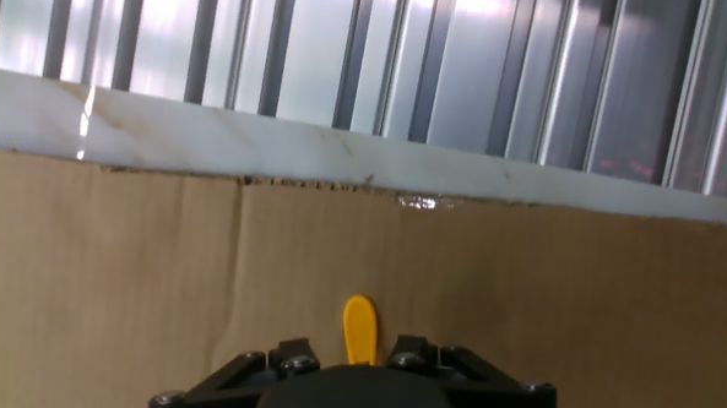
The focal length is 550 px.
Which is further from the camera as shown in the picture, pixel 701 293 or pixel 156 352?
pixel 156 352

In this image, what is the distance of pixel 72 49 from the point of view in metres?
0.294

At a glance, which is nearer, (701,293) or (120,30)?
(701,293)

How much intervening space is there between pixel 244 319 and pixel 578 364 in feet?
0.546

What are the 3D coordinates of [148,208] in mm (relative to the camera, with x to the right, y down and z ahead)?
(-111, 2, 287)

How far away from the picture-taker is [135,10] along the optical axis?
0.291 m

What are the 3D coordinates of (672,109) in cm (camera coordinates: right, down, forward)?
(15.0, -4.6, 27.0)

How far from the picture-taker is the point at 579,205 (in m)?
0.274

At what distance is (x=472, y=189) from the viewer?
0.913 feet

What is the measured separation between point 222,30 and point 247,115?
0.047m

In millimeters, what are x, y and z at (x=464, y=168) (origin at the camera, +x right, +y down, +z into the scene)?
(51, -18, 278)

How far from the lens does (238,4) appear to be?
28.6 cm

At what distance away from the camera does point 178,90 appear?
29.1 cm

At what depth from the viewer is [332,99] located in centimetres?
28.5

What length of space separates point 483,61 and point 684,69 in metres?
0.096

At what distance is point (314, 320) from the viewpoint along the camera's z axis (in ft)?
0.925

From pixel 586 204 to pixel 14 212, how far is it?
0.962ft

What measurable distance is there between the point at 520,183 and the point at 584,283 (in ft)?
0.187

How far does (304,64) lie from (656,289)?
205 millimetres

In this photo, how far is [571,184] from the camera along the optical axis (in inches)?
10.79
